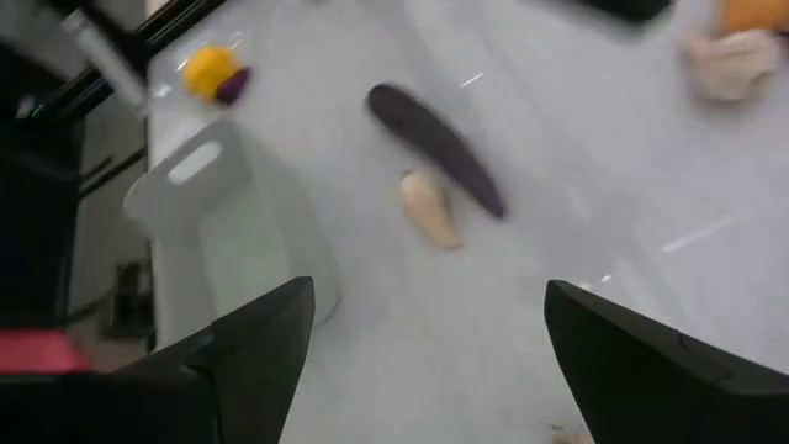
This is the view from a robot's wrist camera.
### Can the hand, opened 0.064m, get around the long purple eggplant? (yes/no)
yes

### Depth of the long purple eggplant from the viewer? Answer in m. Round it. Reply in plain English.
Measured from the camera, the long purple eggplant is 0.34m away.

